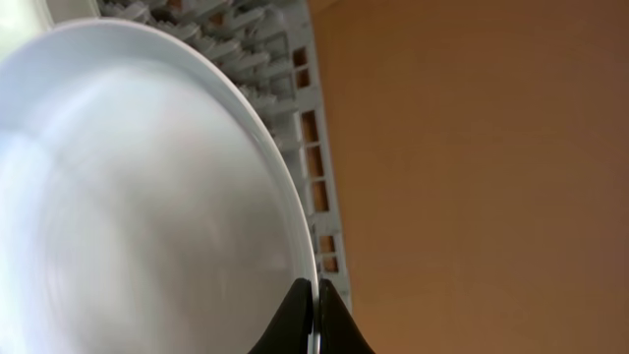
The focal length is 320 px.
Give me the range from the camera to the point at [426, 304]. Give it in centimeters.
42.2cm
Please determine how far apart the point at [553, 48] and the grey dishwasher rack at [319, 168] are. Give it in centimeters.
31.8cm
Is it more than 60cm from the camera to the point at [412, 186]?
no
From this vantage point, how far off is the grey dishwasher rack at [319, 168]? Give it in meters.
0.480m
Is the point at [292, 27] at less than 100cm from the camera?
yes
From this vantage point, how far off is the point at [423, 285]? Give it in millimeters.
424mm
